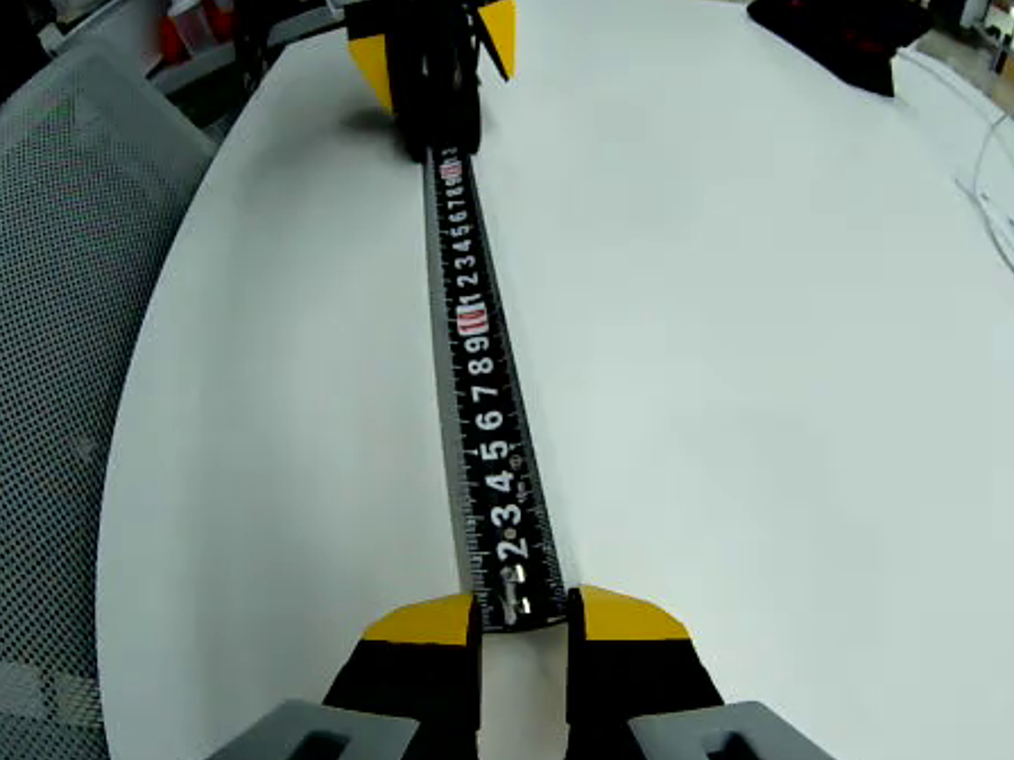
Determine whether the black tape measure located at 503,525 is wider than 1 centimeter. Write 1 for yes and 0 for no.
=> 1
What's the range from the camera to the black tape measure located at 503,525? Answer in cm. Just the number.
=> 12.8
